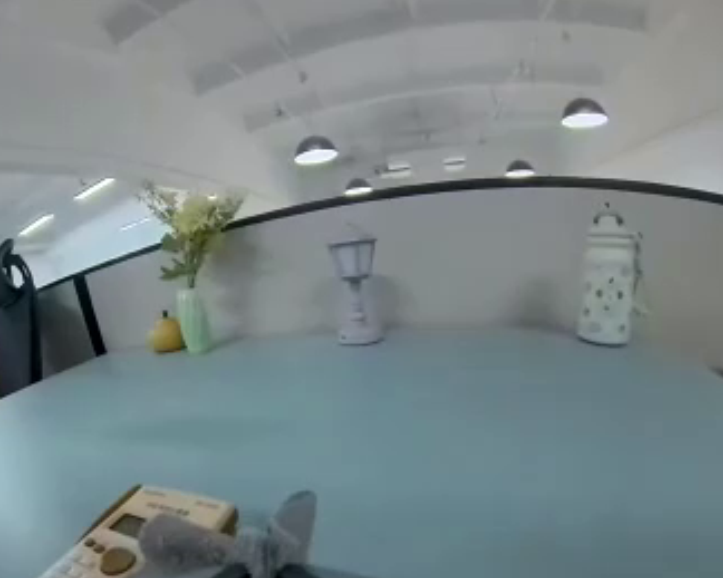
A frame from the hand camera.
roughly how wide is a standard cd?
about 12 cm
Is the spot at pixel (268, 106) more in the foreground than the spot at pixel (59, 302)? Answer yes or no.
no
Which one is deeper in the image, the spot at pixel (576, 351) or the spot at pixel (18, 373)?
the spot at pixel (18, 373)
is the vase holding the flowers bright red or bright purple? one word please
neither
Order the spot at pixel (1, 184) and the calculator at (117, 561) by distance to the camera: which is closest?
the calculator at (117, 561)
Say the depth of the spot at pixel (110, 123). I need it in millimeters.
2794 mm
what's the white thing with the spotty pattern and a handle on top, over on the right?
a water bottle
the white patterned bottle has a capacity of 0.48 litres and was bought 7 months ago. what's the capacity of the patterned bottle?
0.48 litres
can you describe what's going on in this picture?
it's a wide-angle view across a mostly empty blue-grey table with a low partition behind it. a few things are lined up along the back, including flowers in a vase, a white lantern-like object and a white patterned bottle, and a beige device with buttons is near the gripper. dome-shaped lights hang from a white ceiling above.
